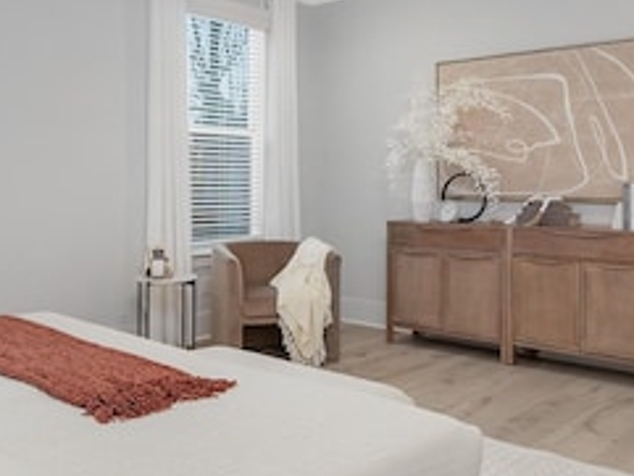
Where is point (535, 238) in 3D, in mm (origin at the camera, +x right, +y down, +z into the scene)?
(1303, -14, 4414)

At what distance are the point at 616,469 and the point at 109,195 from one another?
10.2 feet

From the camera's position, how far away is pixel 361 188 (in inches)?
225

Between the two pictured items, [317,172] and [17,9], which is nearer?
[17,9]

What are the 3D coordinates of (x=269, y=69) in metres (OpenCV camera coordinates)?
(-0.37, -1.30, 5.43)

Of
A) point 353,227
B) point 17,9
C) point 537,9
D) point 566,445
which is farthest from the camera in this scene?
point 353,227

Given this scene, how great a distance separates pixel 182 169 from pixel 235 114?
838 mm

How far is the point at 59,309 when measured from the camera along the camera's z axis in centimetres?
419

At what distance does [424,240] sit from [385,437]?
3375mm

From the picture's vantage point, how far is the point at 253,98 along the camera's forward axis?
17.9 feet

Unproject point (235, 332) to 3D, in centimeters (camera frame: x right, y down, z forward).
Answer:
(-51, 57, 446)

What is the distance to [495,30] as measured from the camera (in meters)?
4.89

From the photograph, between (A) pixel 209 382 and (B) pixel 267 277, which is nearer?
(A) pixel 209 382

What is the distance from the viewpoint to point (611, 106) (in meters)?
4.42

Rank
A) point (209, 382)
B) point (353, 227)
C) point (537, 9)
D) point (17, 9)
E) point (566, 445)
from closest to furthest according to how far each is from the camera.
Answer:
1. point (209, 382)
2. point (566, 445)
3. point (17, 9)
4. point (537, 9)
5. point (353, 227)

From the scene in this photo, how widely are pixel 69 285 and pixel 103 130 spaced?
969mm

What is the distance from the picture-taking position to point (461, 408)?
12.2 feet

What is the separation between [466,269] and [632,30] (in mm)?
1753

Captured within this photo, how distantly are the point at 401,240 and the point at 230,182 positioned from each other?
1.35 meters

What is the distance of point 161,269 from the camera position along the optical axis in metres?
4.45

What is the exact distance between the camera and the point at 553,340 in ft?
14.3

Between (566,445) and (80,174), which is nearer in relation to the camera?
(566,445)

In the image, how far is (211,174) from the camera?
5.22m
